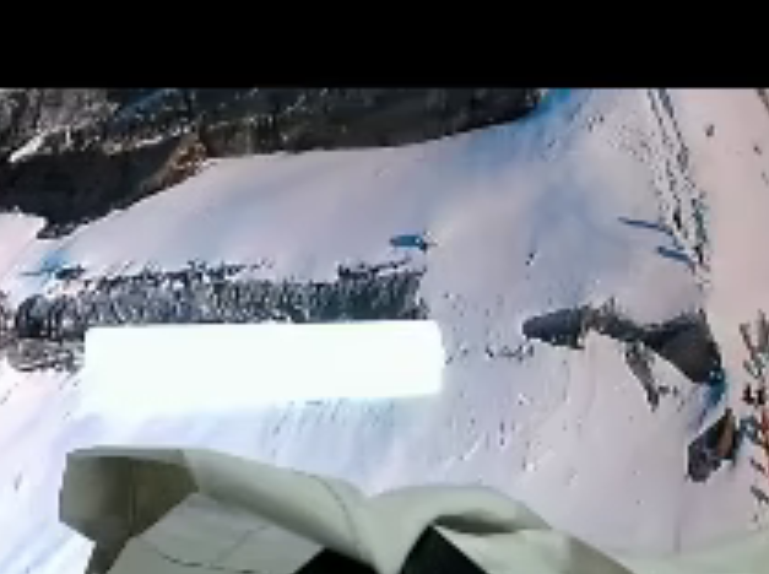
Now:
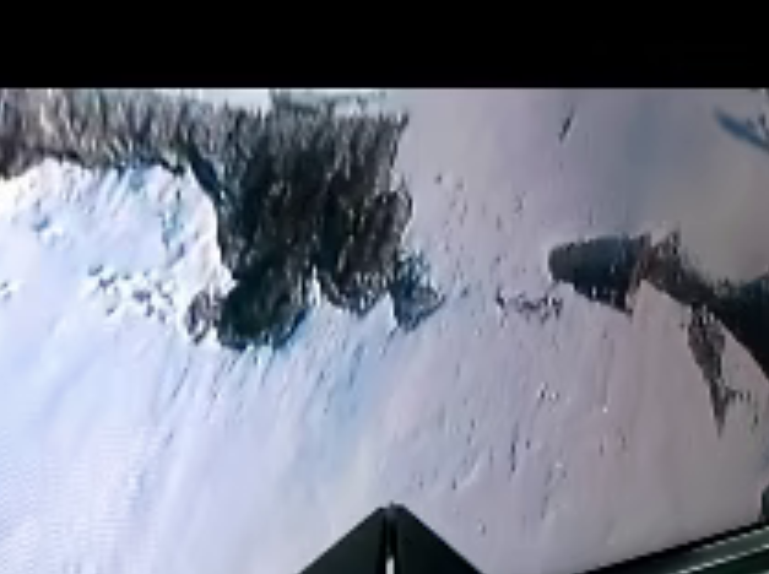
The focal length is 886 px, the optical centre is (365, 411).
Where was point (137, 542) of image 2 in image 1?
out of view
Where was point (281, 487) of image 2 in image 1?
out of view
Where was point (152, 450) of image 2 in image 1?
out of view
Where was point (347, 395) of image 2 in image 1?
out of view
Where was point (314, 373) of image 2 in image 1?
out of view
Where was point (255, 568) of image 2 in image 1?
out of view
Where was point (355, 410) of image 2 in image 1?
out of view
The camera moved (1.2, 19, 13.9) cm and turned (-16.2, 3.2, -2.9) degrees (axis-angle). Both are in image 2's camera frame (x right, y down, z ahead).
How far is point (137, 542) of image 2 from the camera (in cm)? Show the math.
In image 1: out of view, so can't triangulate
Depth by eye ≈ 32.4 cm
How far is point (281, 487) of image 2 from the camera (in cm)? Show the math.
In image 1: out of view, so can't triangulate
Depth by eye ≈ 34.9 cm
